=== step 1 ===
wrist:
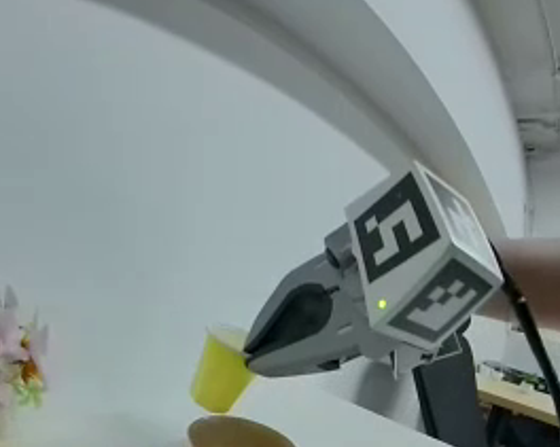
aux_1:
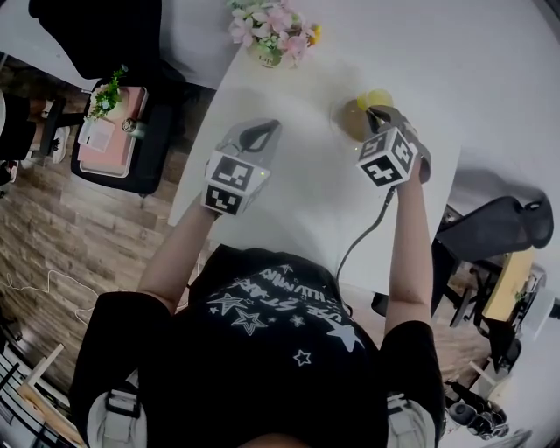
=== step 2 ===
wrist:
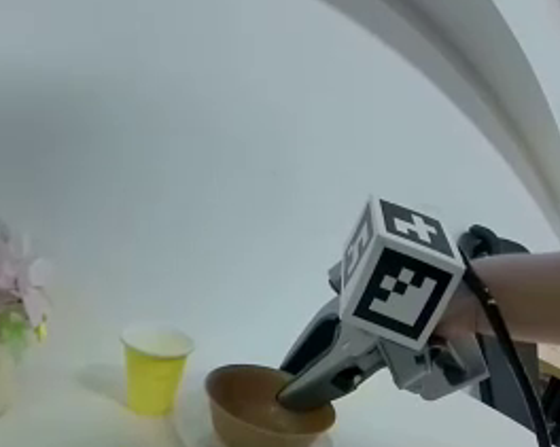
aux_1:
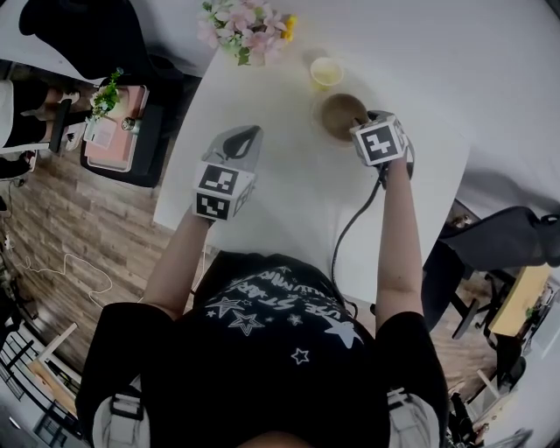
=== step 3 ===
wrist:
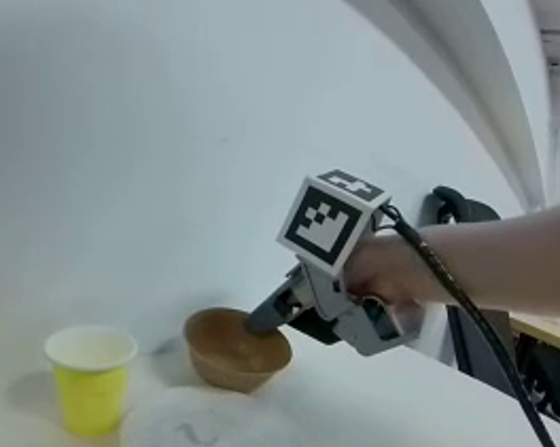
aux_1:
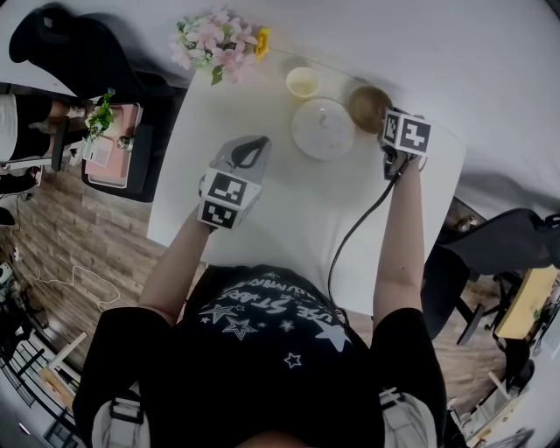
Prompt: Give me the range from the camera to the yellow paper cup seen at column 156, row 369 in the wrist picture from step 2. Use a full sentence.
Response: The photo places the yellow paper cup seen at column 156, row 369 in the wrist picture from step 2 at a depth of 251 mm.

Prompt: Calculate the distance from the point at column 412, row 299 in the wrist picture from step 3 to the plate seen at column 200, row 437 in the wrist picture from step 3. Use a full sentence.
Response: Taking depth into account, the point at column 412, row 299 in the wrist picture from step 3 and the plate seen at column 200, row 437 in the wrist picture from step 3 are 224 mm apart.

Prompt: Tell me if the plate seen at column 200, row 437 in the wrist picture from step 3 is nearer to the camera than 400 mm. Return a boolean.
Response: true

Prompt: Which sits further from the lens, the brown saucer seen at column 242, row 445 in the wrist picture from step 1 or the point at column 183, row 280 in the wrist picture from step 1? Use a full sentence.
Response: Between the brown saucer seen at column 242, row 445 in the wrist picture from step 1 and the point at column 183, row 280 in the wrist picture from step 1, the one that lies farther from the camera is the point at column 183, row 280 in the wrist picture from step 1.

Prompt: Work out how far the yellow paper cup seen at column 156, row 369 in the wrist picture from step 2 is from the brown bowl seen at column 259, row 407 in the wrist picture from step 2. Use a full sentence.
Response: The distance separating the yellow paper cup seen at column 156, row 369 in the wrist picture from step 2 and the brown bowl seen at column 259, row 407 in the wrist picture from step 2 is roughly 111 mm.

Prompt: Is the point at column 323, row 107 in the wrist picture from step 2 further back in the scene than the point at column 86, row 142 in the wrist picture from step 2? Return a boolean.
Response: true

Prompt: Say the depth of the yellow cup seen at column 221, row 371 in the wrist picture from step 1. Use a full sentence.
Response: The depth at the yellow cup seen at column 221, row 371 in the wrist picture from step 1 is 270 mm.

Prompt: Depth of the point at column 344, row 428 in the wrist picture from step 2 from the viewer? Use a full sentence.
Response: The point at column 344, row 428 in the wrist picture from step 2 appears at a camera distance of 339 mm.

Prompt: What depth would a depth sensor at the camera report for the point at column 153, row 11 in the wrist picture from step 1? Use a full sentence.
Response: Along the camera's viewing axis, the point at column 153, row 11 in the wrist picture from step 1 is 433 mm out.

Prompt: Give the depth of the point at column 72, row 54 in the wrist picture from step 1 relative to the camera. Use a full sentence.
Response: The camera sees the point at column 72, row 54 in the wrist picture from step 1 at a depth of 338 mm.

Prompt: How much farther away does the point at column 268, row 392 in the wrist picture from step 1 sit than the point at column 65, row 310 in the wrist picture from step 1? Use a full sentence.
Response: The extra depth of the point at column 268, row 392 in the wrist picture from step 1 over the point at column 65, row 310 in the wrist picture from step 1 is 267 mm.

